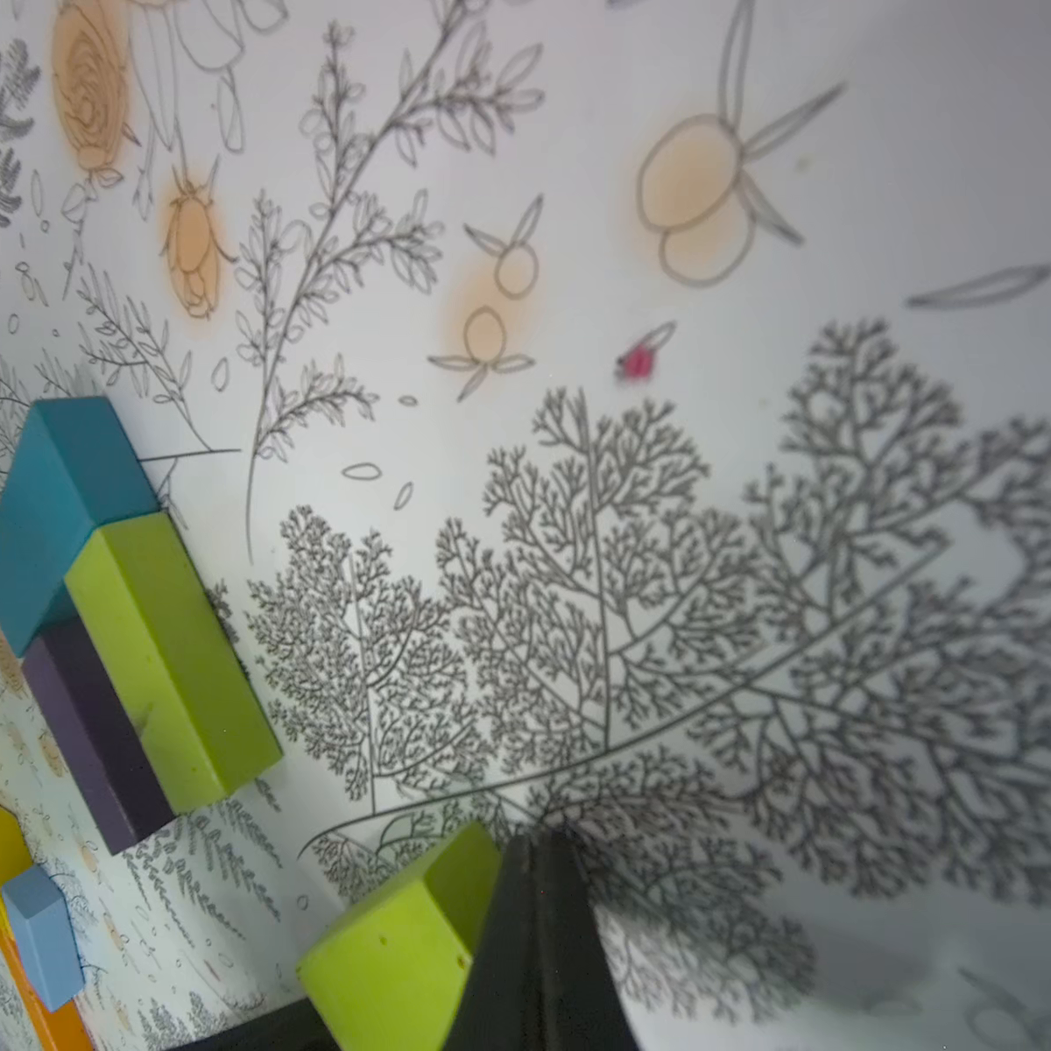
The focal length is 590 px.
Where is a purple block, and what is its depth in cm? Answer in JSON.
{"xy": [88, 736], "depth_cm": 16.1}
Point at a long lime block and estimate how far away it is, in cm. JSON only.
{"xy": [172, 654], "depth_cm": 12.5}
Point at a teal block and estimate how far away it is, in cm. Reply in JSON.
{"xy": [52, 510], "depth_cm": 13.5}
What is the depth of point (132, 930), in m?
0.236
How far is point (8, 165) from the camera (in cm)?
13.7
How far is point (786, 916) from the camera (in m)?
0.077
